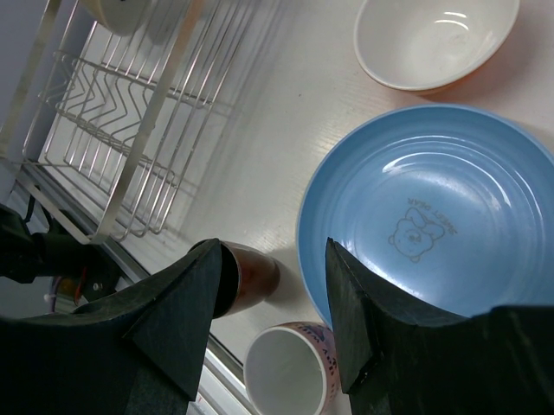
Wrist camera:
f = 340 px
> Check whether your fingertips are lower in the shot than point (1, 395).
no
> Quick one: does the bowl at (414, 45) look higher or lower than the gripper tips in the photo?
higher
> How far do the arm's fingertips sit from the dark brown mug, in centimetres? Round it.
14
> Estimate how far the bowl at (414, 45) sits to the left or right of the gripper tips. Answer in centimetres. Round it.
right: 13
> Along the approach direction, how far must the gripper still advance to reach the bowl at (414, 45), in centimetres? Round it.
24
